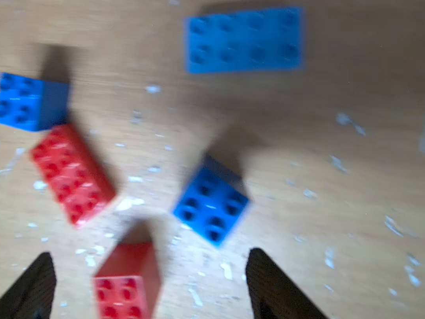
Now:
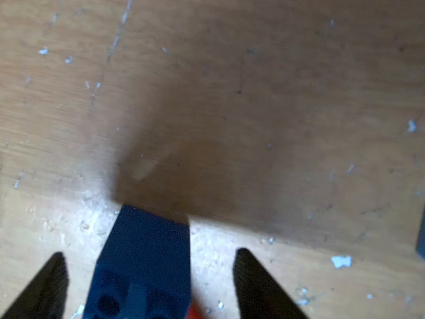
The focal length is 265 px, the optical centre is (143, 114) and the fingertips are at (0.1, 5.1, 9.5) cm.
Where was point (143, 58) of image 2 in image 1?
out of view
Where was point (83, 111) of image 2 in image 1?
[13, 27]
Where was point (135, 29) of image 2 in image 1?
out of view
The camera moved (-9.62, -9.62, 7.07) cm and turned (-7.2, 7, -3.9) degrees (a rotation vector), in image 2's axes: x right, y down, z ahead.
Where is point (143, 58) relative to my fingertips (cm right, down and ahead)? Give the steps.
Match in image 1: out of view, so can't triangulate
Estimated depth ≈ 10.9 cm
Right of the camera ≈ 0.0 cm
Down from the camera ≈ -2.1 cm
From the fingertips = (right, down, depth) - fingertips = (0.0, -2.1, 10.9) - (0.1, 5.1, 9.5) = (-0.1, -7.2, 1.4) cm
Between the fingers? no
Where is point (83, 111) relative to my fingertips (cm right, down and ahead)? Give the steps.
Match in image 1: (13, 27)
Lens distortion: small
Corrected for the turn = (13, 27) rotated by (7.2, -7, 3.9) degrees = (-30, -31)
Parallax in y = -31 - 111 = -142 px
Pixels from centre = -31 - 114 = -145 px
Depth = (focal length × move down - pixels from centre × move ahead) / parallax = (265 × (-9.62) - (-145) × 7.07) / (-142) = (-2549.3 - (-1025.15)) / (-142) = -1524.15 / (-142) = 10.7 cm
Right of the camera = (x - centre x) × depth / focal length = (83 - 143) × 10.7 / 265 = -2.4 cm
Down from the camera = (y - centre y) × depth / focal length = (111 - 114) × 10.7 / 265 = -0.1 cm
From the fingertips = (right, down, depth) - fingertips = (-2.4, -0.1, 10.7) - (0.1, 5.1, 9.5) = (-2.5, -5.2, 1.2) cm
Between the fingers? no
